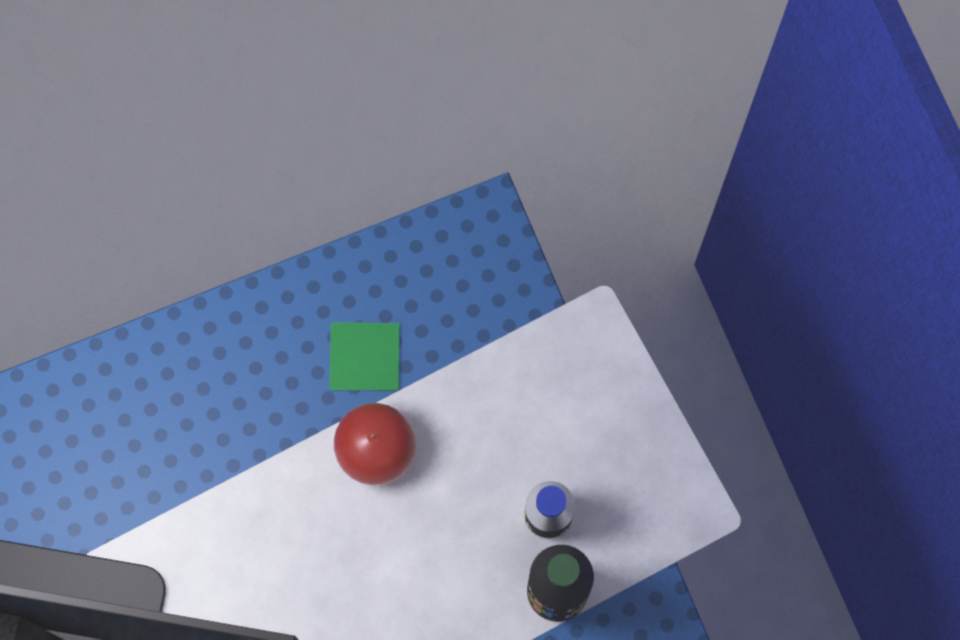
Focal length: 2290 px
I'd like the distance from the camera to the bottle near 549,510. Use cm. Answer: 225 cm
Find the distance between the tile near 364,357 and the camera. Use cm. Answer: 239 cm
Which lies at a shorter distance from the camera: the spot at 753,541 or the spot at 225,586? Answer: the spot at 225,586
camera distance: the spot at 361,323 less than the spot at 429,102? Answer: yes
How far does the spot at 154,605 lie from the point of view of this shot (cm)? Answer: 233 cm
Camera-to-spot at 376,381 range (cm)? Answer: 238 cm
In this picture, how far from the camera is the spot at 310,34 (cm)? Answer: 341 cm
